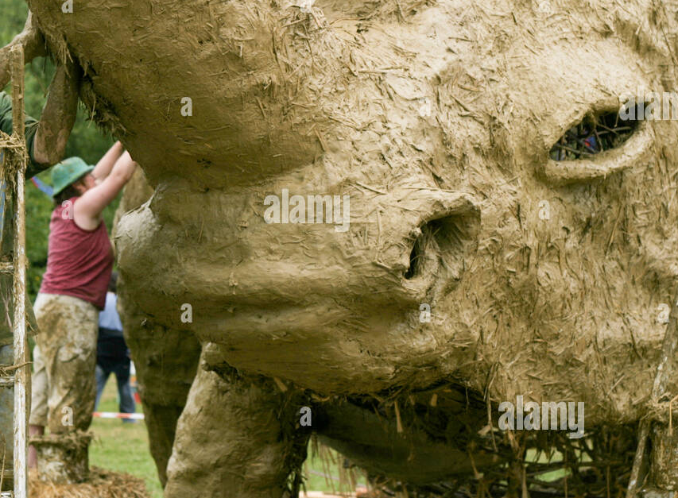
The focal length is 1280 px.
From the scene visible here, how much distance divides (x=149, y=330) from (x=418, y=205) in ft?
12.1

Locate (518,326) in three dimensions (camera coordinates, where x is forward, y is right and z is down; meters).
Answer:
(4.95, 0.69, 0.30)

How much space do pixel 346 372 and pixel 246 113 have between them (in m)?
0.96

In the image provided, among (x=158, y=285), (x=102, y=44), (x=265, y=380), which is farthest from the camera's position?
(x=265, y=380)

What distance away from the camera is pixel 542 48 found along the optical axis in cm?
502

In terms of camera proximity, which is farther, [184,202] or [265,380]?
[265,380]

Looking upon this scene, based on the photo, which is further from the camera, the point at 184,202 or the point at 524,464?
the point at 524,464

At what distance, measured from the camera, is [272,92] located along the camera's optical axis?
4038 mm

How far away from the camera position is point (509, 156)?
4.78 metres

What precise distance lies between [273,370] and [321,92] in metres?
0.99

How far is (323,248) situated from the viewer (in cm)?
412

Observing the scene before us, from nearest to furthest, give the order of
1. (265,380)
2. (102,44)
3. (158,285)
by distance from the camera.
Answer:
(102,44), (158,285), (265,380)

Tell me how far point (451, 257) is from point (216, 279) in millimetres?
805

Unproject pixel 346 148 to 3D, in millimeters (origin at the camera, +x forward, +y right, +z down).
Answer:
(4220, 23, -332)

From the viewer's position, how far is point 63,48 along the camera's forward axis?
152 inches

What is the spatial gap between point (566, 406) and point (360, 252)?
59.7 inches

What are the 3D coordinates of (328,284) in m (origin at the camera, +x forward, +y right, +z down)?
(4.12, -0.03, 0.11)

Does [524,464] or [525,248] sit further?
[524,464]

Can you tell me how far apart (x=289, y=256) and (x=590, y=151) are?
1.68 metres

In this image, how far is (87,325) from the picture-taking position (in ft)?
26.3

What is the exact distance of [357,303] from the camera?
13.7ft

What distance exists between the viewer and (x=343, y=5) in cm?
486

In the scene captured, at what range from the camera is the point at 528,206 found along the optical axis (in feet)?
16.0
